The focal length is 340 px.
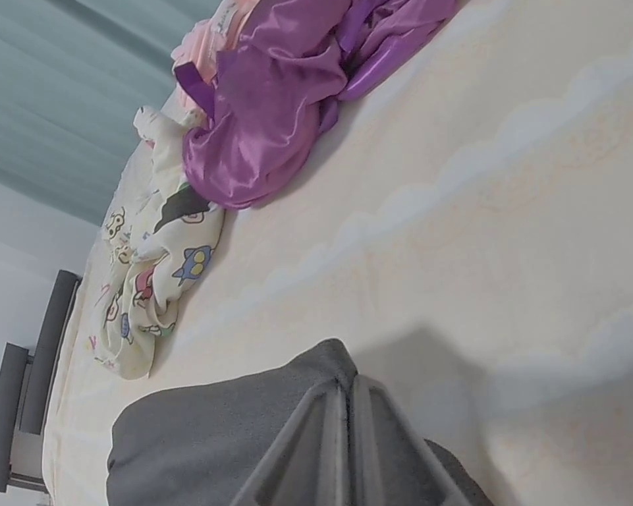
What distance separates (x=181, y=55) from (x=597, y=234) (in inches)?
15.81

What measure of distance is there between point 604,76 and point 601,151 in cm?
3.0

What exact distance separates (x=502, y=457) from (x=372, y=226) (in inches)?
3.92

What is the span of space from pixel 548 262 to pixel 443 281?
0.117 ft

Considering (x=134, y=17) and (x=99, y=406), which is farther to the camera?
(x=134, y=17)

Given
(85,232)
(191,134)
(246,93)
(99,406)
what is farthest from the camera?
(85,232)

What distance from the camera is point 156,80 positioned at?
4.924ft

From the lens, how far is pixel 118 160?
6.475 feet

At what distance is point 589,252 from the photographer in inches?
3.06

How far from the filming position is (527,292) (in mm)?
89

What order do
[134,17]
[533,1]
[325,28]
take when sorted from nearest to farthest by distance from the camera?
[533,1] → [325,28] → [134,17]

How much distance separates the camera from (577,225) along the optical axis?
0.082 metres

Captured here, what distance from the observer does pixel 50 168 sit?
198.3 centimetres

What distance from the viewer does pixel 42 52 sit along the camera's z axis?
127.4 centimetres

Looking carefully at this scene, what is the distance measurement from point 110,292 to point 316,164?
0.216m

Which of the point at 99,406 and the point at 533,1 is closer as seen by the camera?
the point at 533,1

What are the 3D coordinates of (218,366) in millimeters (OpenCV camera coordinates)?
(-62, 73, 212)

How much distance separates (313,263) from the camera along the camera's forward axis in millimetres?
171

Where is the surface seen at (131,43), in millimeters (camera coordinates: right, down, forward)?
(-889, -949, 1309)

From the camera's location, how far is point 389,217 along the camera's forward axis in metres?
0.141

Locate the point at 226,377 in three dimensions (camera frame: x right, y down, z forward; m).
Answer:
(-0.054, 0.075, 0.200)

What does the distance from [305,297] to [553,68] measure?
0.479 feet
